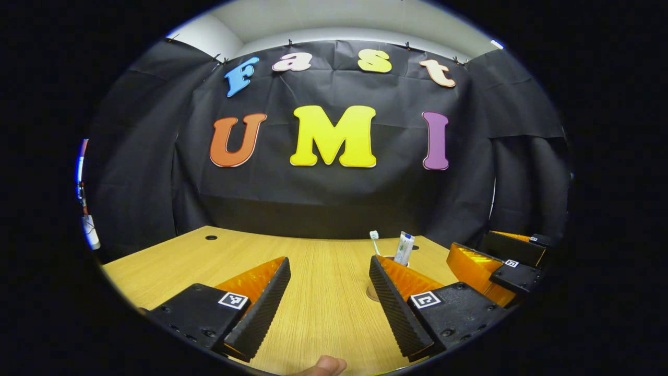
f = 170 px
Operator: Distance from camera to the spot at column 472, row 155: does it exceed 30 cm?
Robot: Yes.
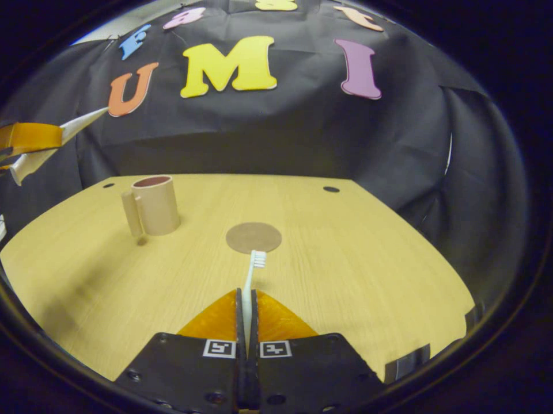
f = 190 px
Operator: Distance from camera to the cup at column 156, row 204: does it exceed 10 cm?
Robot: Yes.
